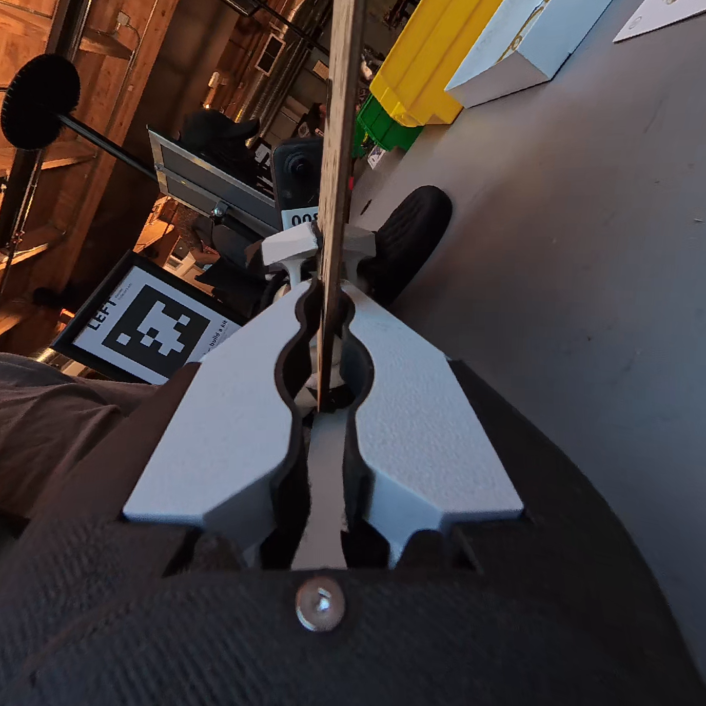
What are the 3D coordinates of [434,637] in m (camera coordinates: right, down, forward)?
(0.009, 0.032, 0.051)

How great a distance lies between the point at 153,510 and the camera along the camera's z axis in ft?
0.214

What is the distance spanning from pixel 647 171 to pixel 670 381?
9.2 cm

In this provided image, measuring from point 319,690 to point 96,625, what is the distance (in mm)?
27

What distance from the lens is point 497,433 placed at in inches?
3.19

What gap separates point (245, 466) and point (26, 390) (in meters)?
0.384

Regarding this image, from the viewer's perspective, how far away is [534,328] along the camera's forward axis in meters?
0.169

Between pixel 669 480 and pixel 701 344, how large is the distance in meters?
0.036

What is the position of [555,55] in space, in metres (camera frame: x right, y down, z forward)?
(0.135, -0.202, 0.270)

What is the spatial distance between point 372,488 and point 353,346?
3.8cm

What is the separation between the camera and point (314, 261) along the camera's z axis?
7.48 inches

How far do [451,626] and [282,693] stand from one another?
20 mm

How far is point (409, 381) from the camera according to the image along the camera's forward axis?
0.091m

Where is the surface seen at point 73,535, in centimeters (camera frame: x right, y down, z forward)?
(-4.2, 2.7, 6.2)

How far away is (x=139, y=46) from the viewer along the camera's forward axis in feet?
13.173

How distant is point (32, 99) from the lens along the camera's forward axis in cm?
142.2

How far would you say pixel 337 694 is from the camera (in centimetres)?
4.7

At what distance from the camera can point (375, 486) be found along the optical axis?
0.072 meters
